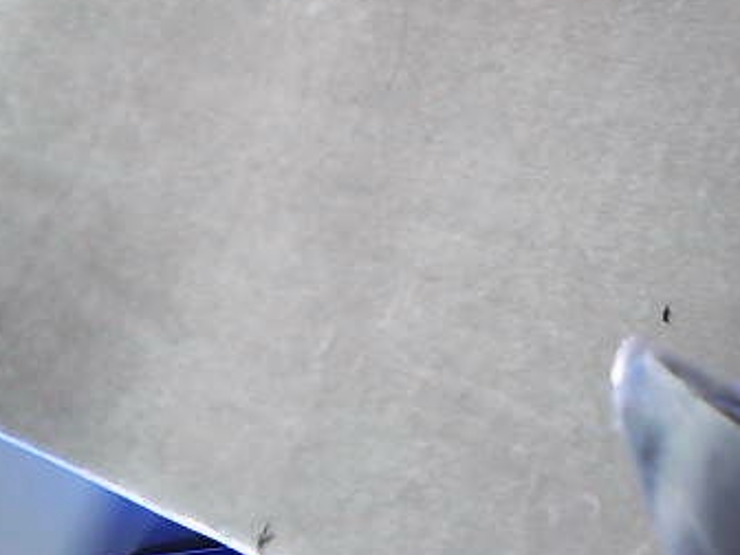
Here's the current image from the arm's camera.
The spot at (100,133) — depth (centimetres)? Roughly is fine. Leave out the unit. 44
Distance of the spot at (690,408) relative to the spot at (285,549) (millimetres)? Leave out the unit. 268
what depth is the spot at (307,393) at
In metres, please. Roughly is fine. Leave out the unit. 0.38
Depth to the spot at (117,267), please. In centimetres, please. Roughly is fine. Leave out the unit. 41
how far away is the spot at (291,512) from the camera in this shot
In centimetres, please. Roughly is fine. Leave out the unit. 37
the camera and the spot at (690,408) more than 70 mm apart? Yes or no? Yes
